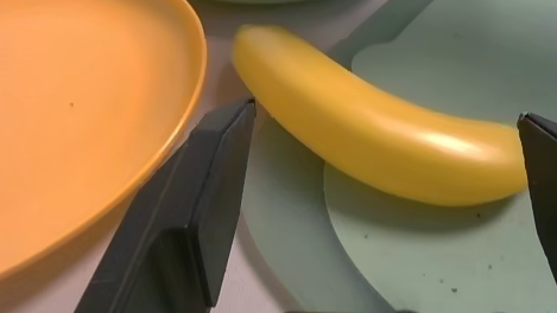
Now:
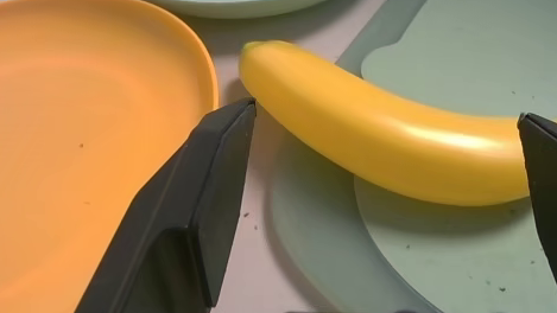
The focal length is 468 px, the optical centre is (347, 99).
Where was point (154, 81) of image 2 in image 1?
[149, 53]
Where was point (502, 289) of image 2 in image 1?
[454, 290]
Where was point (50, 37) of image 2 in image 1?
[59, 2]
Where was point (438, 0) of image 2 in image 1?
[441, 5]
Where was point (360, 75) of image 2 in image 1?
[349, 68]
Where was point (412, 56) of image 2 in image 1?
[405, 55]
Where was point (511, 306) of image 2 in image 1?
[461, 309]
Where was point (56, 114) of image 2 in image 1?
[51, 74]
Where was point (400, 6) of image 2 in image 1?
[402, 7]
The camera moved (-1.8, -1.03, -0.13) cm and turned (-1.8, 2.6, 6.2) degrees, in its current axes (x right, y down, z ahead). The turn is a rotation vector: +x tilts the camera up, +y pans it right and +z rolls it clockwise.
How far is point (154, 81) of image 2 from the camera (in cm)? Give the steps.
Match in image 1: (149, 53)
Lens distortion: small
Without the rotation = (149, 53) rotated by (1.8, -2.6, -6.2) degrees = (118, 60)
Parallax in x = 118 − 154 = -36 px
Pixels from centre = 118 − 347 = -229 px
Depth = (focal length × move right − pixels from centre × move ahead) / parallax = (468 × (-1.8) − (-229) × (-0.13)) / (-36) = (-842.4 − 29.77) / (-36) = -872.17 / (-36) = 24.2 cm
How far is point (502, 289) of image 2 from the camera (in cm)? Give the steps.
Match in image 1: (454, 290)
Lens distortion: small
Without the rotation = (454, 290) rotated by (1.8, -2.6, -6.2) degrees = (449, 260)
Parallax in x = 449 − 502 = -53 px
Pixels from centre = 449 − 347 = 102 px
Depth = (focal length × move right − pixels from centre × move ahead) / parallax = (468 × (-1.8) − 102 × (-0.13)) / (-53) = (-842.4 − (-13.26)) / (-53) = -829.14 / (-53) = 15.6 cm
